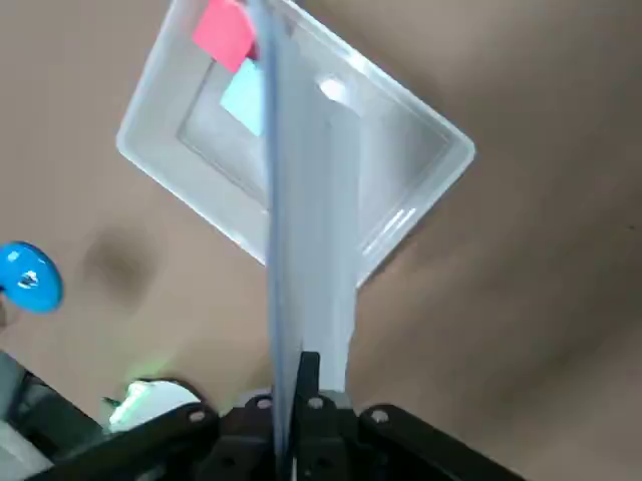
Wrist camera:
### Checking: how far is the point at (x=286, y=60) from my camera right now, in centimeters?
10.1 cm

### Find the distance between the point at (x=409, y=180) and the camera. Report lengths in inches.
18.8 in

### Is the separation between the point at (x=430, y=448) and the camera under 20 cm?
Yes

